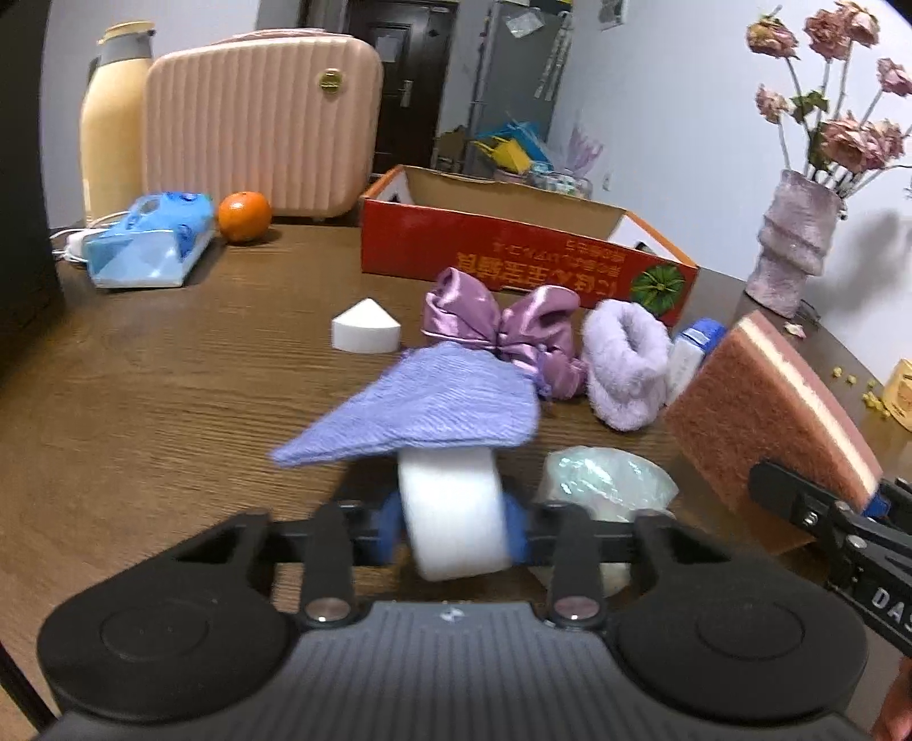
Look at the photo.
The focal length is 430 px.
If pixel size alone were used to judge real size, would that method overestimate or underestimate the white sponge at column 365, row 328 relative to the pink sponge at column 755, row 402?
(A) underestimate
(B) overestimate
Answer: A
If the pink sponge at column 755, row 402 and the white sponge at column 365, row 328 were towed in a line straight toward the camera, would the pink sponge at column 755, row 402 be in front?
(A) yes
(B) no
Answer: A
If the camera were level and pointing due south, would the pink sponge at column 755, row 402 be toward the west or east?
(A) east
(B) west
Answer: B
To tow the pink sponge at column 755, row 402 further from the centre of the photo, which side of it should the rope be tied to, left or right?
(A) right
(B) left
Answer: A
